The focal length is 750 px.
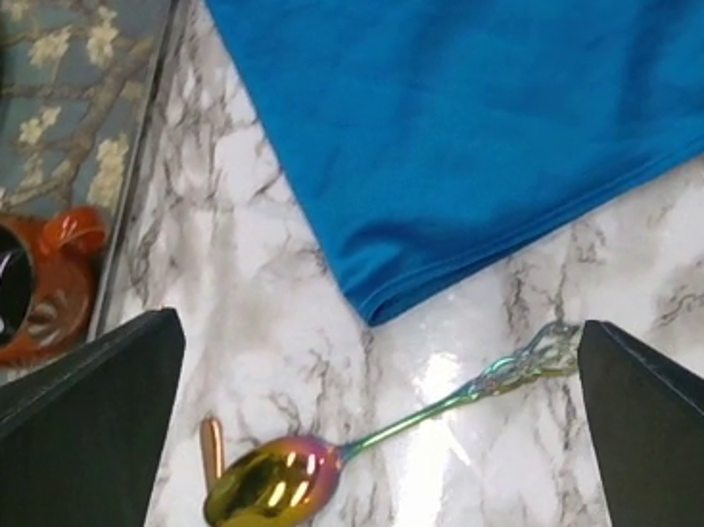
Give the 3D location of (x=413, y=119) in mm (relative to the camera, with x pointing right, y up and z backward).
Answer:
(32, 74, -382)

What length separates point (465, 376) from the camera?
1.207 feet

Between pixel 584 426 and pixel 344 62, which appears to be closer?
pixel 584 426

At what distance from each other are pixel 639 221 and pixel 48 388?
1.004 ft

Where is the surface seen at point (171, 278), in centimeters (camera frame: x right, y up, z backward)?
(-9.8, -0.8, -41.8)

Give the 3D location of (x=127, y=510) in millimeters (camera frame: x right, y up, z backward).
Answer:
(-37, -41, -128)

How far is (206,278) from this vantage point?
0.41 metres

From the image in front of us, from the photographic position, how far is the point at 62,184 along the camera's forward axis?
43.6cm

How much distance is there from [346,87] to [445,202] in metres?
0.08

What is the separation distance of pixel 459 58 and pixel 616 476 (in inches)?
11.62

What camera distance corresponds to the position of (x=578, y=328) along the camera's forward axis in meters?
0.35

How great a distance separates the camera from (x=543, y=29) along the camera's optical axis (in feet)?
1.22

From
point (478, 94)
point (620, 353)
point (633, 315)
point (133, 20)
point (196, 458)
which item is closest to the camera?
point (620, 353)

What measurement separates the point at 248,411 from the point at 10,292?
0.15 metres

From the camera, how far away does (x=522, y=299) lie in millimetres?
364

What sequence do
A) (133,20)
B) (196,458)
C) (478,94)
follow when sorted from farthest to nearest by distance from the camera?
1. (133,20)
2. (196,458)
3. (478,94)

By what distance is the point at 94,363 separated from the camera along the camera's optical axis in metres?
0.12

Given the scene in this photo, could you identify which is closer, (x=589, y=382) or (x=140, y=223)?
(x=589, y=382)

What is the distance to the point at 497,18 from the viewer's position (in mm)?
377

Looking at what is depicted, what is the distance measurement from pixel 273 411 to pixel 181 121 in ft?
0.55

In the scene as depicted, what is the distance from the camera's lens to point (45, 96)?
1.459 feet

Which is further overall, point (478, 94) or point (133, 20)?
point (133, 20)

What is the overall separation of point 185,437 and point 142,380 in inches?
11.28
